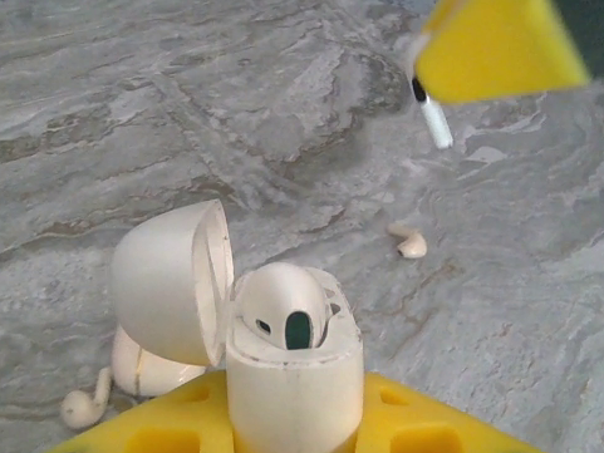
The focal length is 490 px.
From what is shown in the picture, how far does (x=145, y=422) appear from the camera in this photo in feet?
0.227

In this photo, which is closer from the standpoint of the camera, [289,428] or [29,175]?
[289,428]

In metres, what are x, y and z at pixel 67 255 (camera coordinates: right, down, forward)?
(-0.139, 0.017, 0.287)

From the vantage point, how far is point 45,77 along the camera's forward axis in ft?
1.351

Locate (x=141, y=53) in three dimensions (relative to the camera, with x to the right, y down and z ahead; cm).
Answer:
(-15.1, -16.3, 45.6)

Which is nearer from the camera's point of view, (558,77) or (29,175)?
(558,77)

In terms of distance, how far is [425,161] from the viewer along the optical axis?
0.388 m

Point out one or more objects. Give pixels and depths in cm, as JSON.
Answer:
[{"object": "open charging case", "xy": [293, 423], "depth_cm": 6.5}, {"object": "marble table", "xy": [30, 108], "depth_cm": 38.0}]

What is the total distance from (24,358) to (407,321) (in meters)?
0.203

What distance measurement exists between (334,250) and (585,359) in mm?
154

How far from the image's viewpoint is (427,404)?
0.076 meters

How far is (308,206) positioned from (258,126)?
0.097 m

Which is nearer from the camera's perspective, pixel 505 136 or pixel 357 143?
pixel 357 143

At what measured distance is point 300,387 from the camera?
2.50 inches

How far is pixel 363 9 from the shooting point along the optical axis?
1.899 ft

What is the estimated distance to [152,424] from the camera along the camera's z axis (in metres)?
0.069

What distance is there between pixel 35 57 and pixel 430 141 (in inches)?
14.02

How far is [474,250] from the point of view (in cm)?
32.7
